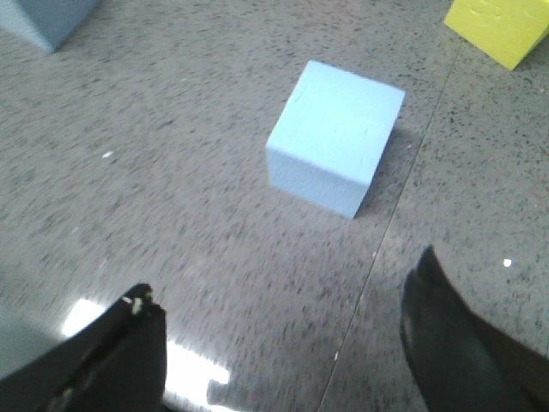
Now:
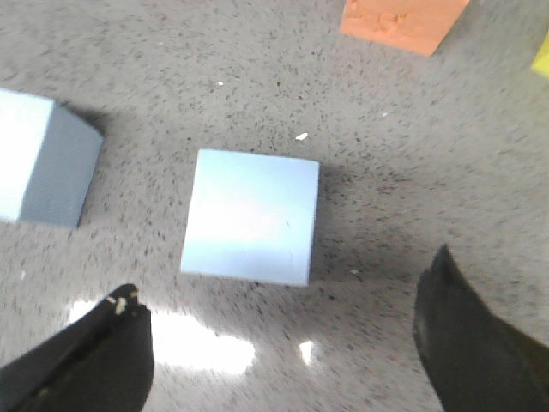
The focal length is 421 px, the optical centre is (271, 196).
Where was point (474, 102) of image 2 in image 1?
[389, 35]
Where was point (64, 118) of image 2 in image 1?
out of view
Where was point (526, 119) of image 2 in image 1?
[428, 56]
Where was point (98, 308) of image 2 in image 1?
on the gripper
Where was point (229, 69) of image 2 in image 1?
out of view
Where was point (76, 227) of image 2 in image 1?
[51, 52]
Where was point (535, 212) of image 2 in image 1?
[415, 124]
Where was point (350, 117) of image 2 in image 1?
[286, 25]
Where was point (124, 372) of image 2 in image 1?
on the gripper
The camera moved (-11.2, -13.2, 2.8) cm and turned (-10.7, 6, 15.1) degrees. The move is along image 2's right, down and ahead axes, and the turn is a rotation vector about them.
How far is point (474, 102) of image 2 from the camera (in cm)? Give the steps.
In image 1: (389, 35)
Lens distortion: small
Corrected for the turn = (389, 35) rotated by (10.7, -6, -15.1) degrees = (292, -81)
Parallax in y = -81 - 102 = -183 px
Pixels from centre = -81 - 196 = -277 px
Depth = (focal length * move down - pixels from centre * move ahead) / parallax = (421 * (-13.2) - (-277) * 2.8) / (-183) = (-5557.2 - (-775.6)) / (-183) = -4781.6 / (-183) = 26.1 cm
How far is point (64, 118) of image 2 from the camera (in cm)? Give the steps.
In image 1: out of view, so can't triangulate
Depth: about 21.3 cm
